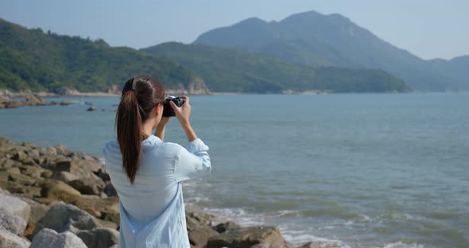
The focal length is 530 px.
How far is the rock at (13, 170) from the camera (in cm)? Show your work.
Endpoints: (5, 170), (20, 171)
Actual span ≈ 36.1 cm
Apparent span = sqrt((20 - 5)^2 + (171 - 170)^2) = 15 px
Distance = focal length * actual span / apparent span = 530 * 36.1 / 15 = 1275.5 cm
